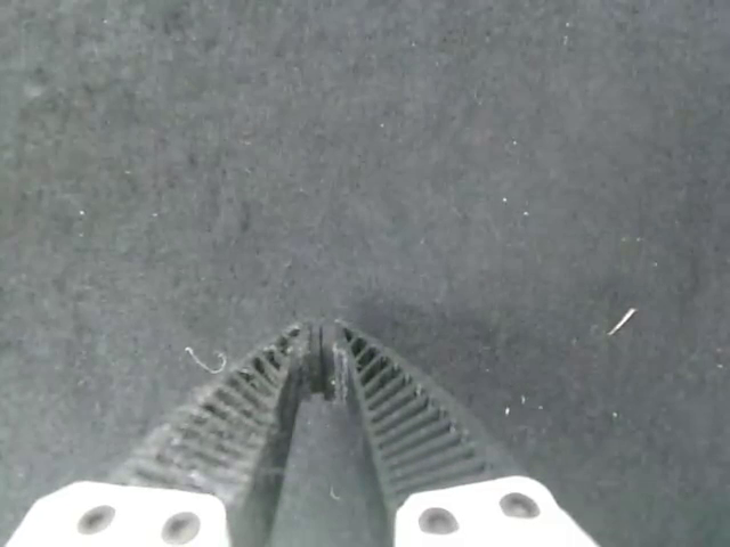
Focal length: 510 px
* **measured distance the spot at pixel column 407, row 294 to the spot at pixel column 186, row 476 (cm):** 8
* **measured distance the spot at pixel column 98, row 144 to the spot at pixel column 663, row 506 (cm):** 18
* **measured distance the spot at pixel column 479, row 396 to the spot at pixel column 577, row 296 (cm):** 4
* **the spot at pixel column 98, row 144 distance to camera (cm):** 14
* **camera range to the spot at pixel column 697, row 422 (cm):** 14
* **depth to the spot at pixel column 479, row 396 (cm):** 14
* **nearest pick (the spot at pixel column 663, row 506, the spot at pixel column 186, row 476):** spot at pixel column 186, row 476
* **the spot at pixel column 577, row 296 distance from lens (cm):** 14
